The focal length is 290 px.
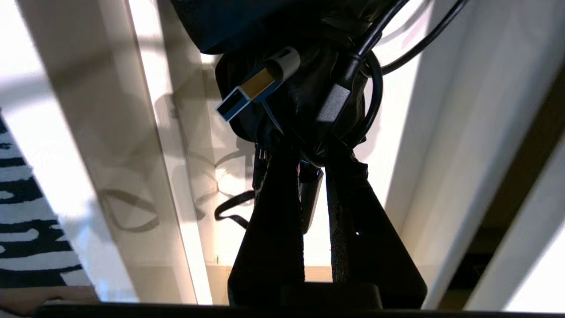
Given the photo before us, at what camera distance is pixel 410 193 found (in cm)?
25.7

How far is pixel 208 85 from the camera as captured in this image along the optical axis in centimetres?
20.5

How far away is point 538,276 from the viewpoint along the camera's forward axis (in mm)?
123

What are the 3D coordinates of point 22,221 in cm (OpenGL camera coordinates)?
(-57.5, -13.9, -62.8)

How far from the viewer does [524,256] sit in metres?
0.125

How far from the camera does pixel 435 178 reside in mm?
230

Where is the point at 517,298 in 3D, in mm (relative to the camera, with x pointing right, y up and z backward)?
(111, -66, -132)

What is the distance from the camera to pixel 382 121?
0.217 m

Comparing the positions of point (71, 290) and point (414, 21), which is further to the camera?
point (71, 290)

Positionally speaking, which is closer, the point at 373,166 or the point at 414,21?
the point at 414,21

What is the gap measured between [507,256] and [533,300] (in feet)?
0.073

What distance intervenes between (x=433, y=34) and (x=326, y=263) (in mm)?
235

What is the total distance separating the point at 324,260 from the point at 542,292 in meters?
0.195

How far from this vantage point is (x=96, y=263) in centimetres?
12.2

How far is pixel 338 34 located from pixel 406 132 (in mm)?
127

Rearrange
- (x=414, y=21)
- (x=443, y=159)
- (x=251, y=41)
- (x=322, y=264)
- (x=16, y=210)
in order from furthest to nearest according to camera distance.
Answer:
1. (x=16, y=210)
2. (x=322, y=264)
3. (x=443, y=159)
4. (x=414, y=21)
5. (x=251, y=41)

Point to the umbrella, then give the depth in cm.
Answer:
(301, 101), 12.7 cm

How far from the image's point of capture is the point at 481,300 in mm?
154
